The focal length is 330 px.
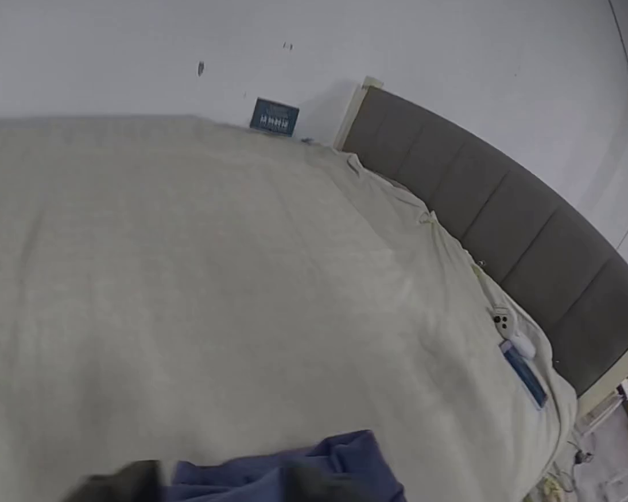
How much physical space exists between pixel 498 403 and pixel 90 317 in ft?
1.883

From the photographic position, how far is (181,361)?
26.1cm

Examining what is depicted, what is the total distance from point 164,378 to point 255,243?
259 mm

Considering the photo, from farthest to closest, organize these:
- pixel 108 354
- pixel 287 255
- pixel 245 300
pixel 287 255 > pixel 245 300 > pixel 108 354

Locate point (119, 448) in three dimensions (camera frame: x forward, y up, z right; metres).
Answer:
(0.173, -0.142, -0.136)

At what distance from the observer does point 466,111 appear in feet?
5.333

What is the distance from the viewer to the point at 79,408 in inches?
7.08

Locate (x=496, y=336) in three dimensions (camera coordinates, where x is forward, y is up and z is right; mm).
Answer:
(601, -149, 384)

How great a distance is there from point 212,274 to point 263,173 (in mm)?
391

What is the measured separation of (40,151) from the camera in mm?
465

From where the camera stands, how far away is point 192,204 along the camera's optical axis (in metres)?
0.485

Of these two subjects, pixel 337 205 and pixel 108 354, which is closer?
pixel 108 354

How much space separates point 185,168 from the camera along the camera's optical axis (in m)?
0.591

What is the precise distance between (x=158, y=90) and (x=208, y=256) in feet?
2.664

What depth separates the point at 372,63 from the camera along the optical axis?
1.229 m

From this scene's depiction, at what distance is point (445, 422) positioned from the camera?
1.175ft

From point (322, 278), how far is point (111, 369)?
314 mm

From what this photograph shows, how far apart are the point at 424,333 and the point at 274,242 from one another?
0.268 metres

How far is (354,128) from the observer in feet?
3.996

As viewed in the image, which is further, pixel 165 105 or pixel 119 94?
pixel 165 105

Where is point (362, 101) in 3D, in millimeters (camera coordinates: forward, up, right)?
(1194, 571, 209)

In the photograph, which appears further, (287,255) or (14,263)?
(287,255)

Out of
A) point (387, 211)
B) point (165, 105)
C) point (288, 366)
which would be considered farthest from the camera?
point (165, 105)
